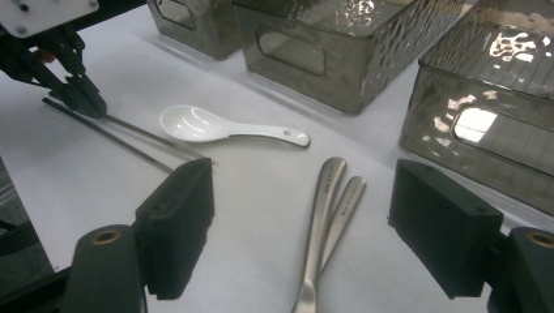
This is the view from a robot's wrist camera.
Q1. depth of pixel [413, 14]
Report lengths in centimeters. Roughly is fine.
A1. roughly 25 cm

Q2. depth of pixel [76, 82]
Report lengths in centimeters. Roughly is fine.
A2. roughly 27 cm

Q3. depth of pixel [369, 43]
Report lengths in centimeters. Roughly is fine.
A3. roughly 21 cm

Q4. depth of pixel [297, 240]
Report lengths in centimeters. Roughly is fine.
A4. roughly 19 cm

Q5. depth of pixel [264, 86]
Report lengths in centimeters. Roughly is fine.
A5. roughly 31 cm

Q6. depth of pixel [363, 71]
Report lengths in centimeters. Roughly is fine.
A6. roughly 23 cm

